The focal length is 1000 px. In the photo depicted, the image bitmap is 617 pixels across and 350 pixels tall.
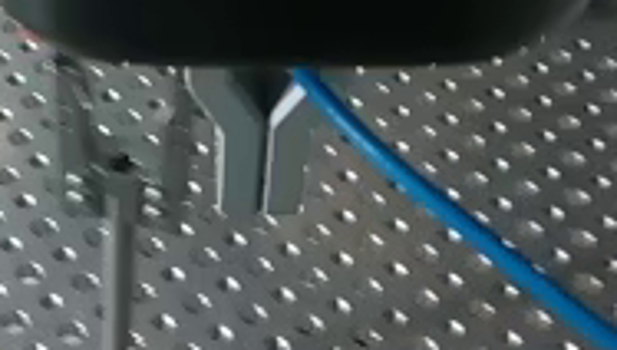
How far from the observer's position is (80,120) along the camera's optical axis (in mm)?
220

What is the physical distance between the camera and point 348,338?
1.161 feet

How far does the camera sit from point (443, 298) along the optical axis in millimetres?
371

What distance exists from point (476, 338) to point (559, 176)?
8.8cm

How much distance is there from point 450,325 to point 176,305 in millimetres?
98

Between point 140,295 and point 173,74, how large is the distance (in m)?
0.107

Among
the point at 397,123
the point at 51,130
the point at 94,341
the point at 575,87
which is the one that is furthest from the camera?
the point at 575,87

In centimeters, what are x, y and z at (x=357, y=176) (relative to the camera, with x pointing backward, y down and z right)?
(-40.1, 0.1, 1.9)

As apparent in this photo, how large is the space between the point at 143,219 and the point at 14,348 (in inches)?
4.42

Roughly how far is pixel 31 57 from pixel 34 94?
0.067ft

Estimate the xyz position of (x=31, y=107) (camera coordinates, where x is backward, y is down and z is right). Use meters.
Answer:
(-0.399, -0.027, -0.113)

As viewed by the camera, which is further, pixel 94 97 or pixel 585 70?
pixel 585 70

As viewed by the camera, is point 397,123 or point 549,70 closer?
point 397,123

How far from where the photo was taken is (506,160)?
0.419 m

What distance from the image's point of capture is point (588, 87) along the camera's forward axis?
0.452 metres

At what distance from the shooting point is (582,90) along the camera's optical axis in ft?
1.478

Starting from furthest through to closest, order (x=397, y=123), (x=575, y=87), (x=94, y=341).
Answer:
(x=575, y=87) > (x=397, y=123) > (x=94, y=341)

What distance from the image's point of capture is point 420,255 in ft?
1.264

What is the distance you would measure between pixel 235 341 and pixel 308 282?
3.9 centimetres

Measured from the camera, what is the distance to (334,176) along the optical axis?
0.398 m

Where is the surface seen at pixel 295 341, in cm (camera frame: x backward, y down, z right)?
(-35.0, 5.7, -0.5)

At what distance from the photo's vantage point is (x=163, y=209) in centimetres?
24.1
